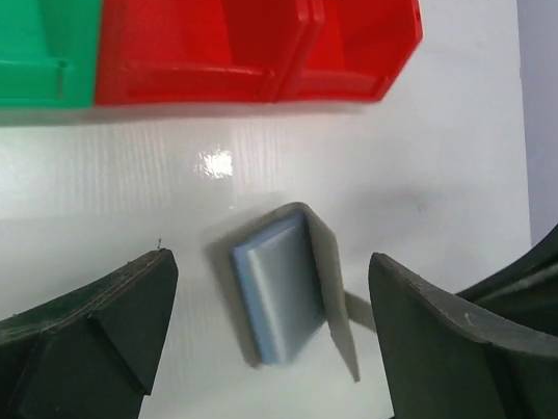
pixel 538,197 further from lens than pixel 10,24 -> Yes.
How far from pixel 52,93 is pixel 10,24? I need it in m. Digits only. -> 0.056
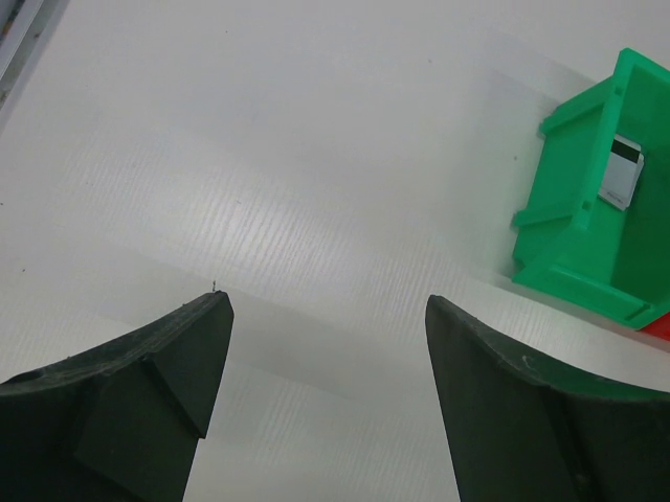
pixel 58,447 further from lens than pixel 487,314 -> No.
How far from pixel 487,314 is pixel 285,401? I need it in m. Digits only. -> 0.175
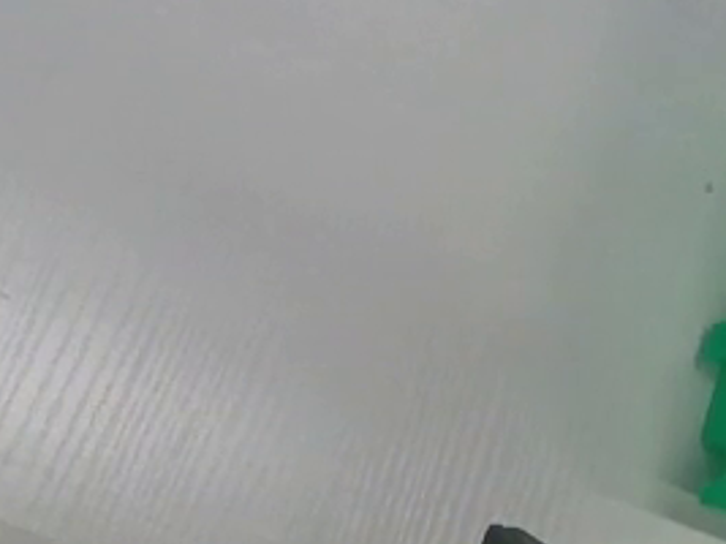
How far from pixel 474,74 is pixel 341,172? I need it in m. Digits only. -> 0.058
